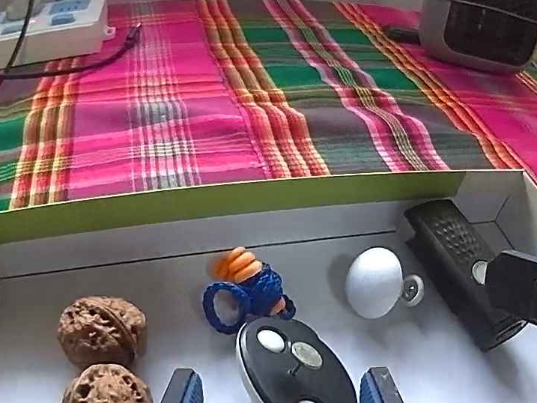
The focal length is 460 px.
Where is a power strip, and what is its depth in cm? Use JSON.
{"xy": [10, 28], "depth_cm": 27.7}
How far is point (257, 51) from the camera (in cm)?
32.4
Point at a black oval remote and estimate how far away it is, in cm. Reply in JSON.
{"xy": [296, 380], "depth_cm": 13.4}
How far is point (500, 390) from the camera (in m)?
0.160
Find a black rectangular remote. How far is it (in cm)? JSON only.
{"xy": [460, 272], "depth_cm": 16.7}
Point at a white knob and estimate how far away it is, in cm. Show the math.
Location: (374, 279)
Edge pixels: (356, 313), (401, 264)
Size in pixels = sqrt((401 - 356)^2 + (313 - 264)^2) = 67 px
Physical size ≈ 2.5 cm
Depth = focal length * physical size / size in pixels = 460 * 2.5 / 67 = 17.2 cm
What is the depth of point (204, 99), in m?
0.268
